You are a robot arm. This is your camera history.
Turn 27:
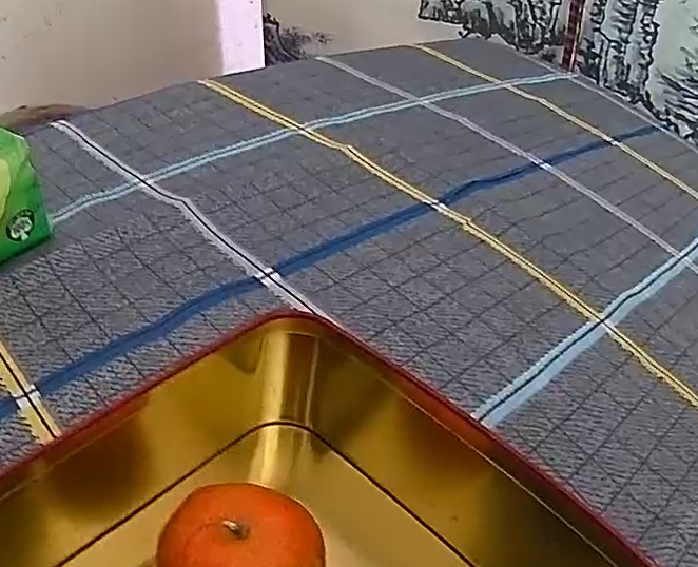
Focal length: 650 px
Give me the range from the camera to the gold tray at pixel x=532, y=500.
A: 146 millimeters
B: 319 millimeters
A
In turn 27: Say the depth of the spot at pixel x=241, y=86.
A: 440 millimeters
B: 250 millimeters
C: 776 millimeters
A
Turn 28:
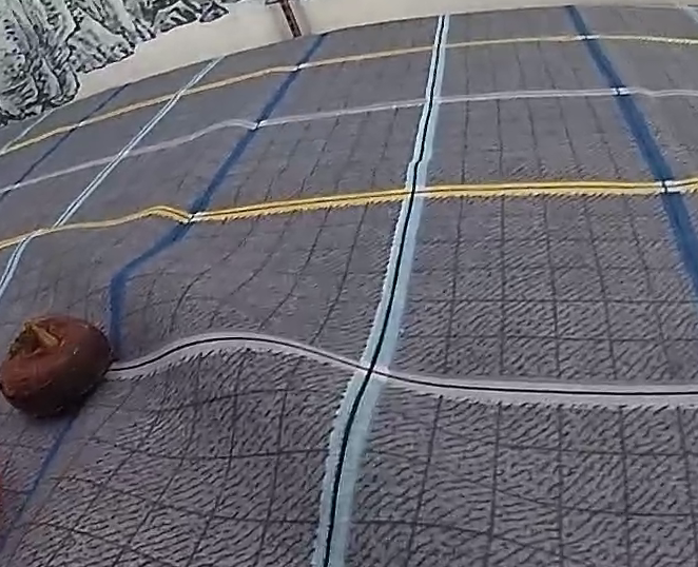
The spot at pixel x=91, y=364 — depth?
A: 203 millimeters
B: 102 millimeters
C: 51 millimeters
A
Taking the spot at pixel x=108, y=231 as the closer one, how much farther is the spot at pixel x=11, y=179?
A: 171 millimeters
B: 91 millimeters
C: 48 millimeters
A
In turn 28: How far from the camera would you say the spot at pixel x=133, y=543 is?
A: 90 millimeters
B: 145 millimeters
B
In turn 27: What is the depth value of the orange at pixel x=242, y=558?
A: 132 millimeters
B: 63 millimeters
A
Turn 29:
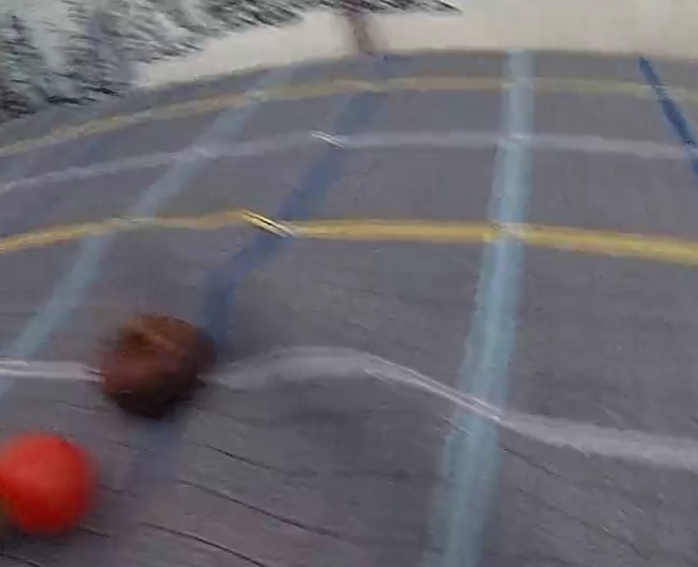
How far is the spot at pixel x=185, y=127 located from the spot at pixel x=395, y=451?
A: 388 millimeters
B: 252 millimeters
A
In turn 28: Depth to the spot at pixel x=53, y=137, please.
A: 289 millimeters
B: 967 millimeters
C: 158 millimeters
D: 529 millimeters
D
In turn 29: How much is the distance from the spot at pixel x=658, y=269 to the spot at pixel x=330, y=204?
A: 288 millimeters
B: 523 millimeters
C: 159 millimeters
C
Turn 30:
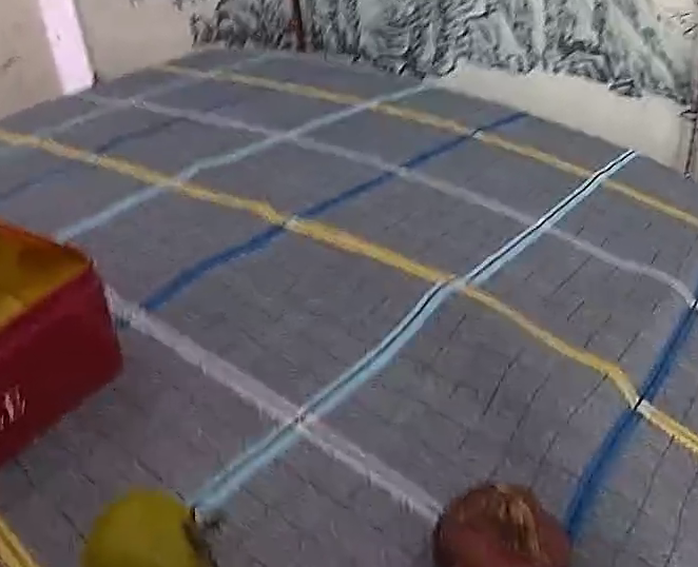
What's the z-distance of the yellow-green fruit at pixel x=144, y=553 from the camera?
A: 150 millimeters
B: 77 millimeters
A
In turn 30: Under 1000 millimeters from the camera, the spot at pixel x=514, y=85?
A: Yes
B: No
A
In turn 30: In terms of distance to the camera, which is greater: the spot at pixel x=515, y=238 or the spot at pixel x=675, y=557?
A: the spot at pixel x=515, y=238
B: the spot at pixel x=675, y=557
A
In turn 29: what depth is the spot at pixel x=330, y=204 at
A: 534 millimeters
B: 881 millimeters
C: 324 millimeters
C
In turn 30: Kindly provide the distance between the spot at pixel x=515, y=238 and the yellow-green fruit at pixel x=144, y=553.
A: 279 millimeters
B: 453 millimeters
A
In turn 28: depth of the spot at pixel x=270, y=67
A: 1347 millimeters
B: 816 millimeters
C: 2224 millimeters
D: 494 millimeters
D
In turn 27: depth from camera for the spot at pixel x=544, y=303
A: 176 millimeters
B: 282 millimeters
B
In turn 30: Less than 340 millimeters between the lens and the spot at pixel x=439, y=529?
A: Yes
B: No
A
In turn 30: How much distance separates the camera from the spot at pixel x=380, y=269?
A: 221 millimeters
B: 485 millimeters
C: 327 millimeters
C
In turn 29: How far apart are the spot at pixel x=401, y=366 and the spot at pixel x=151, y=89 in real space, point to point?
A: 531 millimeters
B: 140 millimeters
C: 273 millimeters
A
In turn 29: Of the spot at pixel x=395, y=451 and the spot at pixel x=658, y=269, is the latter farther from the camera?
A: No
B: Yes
B
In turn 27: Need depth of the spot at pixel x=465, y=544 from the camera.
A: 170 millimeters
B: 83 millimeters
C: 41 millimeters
A
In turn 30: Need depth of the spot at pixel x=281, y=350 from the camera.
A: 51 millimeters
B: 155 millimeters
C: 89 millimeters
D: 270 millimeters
D
